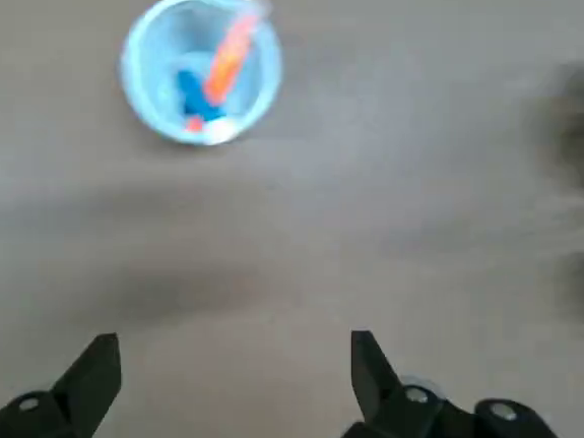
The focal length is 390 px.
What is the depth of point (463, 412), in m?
0.097
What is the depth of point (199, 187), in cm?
34.2
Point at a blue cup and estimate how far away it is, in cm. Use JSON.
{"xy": [179, 36], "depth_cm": 27.0}
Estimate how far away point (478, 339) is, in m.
0.368
